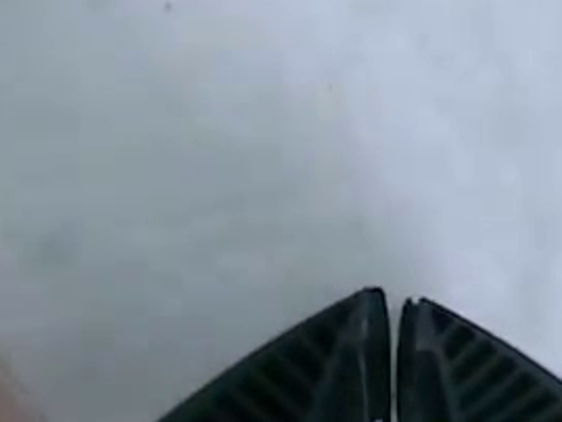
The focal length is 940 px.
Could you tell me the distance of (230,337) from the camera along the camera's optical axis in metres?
0.128

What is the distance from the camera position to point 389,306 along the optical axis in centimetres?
12.2

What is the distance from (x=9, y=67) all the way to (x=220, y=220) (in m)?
0.031

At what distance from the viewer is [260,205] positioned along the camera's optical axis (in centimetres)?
12.1

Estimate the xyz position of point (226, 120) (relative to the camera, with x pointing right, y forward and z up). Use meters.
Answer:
(-0.007, 0.118, 0.011)

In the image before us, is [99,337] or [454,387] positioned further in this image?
[99,337]

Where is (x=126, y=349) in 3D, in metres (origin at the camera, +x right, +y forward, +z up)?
(-0.020, 0.132, -0.019)

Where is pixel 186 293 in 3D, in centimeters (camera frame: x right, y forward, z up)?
(-1.2, 12.7, -1.1)

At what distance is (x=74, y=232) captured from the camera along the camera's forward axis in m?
0.128

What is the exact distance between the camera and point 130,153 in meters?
0.122

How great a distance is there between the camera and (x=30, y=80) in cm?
12.2

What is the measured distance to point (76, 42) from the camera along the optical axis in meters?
0.119

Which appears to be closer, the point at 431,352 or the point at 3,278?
the point at 431,352

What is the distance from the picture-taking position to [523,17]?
106 mm

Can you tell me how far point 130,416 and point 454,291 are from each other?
0.158 ft

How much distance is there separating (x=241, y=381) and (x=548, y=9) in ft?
0.179

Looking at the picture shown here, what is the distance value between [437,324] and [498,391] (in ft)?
0.046

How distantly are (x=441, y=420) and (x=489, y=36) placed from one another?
0.146 ft

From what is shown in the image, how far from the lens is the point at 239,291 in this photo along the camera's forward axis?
0.125 m

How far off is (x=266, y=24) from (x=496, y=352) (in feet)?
0.154

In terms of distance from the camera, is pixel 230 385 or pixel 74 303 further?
pixel 74 303
